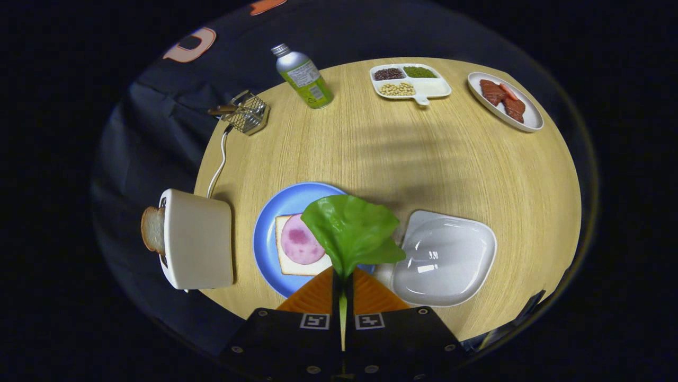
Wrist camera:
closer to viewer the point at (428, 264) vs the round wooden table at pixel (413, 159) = point at (428, 264)
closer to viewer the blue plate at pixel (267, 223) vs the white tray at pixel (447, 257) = white tray
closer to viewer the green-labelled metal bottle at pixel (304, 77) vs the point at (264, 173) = green-labelled metal bottle at pixel (304, 77)
